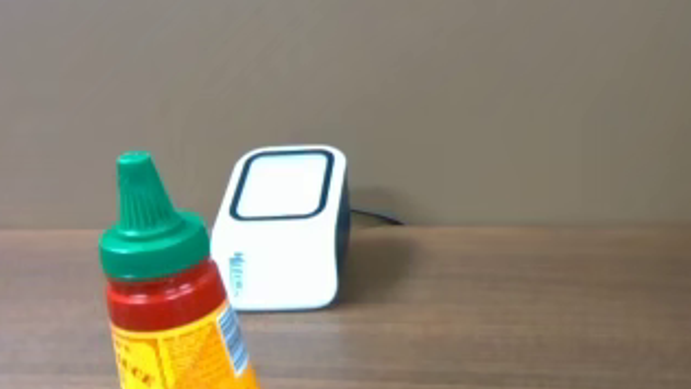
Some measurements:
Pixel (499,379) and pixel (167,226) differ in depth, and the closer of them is pixel (167,226).
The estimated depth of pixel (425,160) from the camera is 62.8 cm.
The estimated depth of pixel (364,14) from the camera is 59.3 cm.
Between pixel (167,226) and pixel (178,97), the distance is 39.6 cm.
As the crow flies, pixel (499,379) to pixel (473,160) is 24.4 cm.
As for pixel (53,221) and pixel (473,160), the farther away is pixel (53,221).
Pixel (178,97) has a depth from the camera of 66.3 cm.
